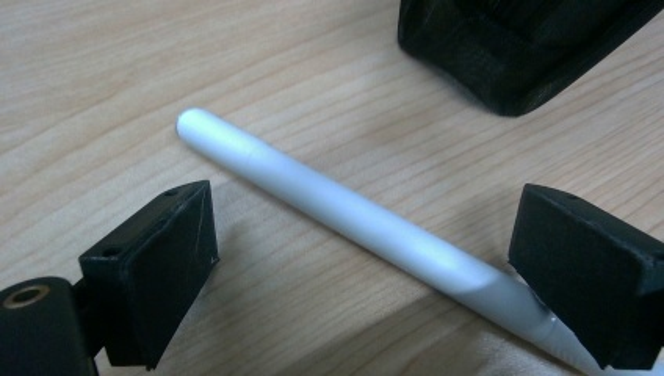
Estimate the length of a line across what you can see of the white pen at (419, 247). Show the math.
Real size ~ 1.3 cm
Endpoints: (406, 272), (428, 232)
Size in the image = sqrt((428 - 406)**2 + (272 - 232)**2) = 46 px
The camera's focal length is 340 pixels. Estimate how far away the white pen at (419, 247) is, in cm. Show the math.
Distance = focal length * real size / size in the image = 340 * 1.3 / 46 = 9.6 cm
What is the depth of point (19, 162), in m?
0.111
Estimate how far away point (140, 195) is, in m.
0.107
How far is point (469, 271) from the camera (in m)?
0.090
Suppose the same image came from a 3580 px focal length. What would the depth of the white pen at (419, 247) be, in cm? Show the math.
Distance = focal length * real size / size in the image = 3580 * 1.3 / 46 = 101.2 cm
